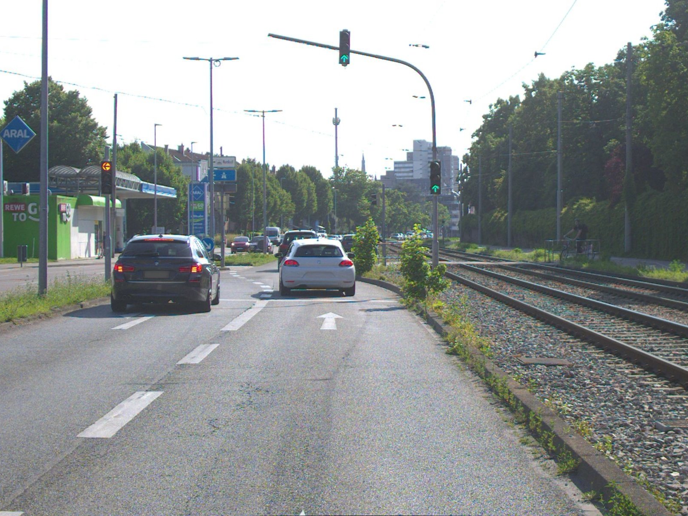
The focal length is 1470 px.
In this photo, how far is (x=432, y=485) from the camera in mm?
9448

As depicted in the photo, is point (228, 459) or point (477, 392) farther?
point (477, 392)

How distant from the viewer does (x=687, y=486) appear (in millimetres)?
9002

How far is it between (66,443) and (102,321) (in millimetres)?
15410

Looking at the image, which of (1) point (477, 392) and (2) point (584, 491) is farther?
(1) point (477, 392)

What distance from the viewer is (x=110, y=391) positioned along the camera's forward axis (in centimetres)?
1480

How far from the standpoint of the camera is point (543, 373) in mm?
16369

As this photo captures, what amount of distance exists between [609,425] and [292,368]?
19.2 ft

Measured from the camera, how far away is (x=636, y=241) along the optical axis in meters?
74.3

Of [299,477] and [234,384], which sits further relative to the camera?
[234,384]

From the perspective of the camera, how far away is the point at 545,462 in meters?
10.3

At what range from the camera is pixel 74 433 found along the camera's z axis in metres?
11.7

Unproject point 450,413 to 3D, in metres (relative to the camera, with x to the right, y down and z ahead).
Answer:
(0.95, 1.38, 13.12)

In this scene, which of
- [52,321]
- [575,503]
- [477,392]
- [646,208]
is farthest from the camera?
[646,208]

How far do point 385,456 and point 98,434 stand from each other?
246 centimetres

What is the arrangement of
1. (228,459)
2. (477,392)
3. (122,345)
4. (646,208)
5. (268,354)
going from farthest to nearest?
(646,208) > (122,345) > (268,354) > (477,392) > (228,459)

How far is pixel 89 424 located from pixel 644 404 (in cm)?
516

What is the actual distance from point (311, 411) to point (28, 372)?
15.4 ft

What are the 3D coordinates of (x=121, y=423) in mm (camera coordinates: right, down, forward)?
(-1845, 1366, 12248)

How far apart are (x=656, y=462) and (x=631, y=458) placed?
0.59ft

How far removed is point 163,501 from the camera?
8770 millimetres

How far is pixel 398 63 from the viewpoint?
120ft

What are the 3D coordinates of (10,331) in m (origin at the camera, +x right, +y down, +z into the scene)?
(-5.08, 1.11, 22.47)
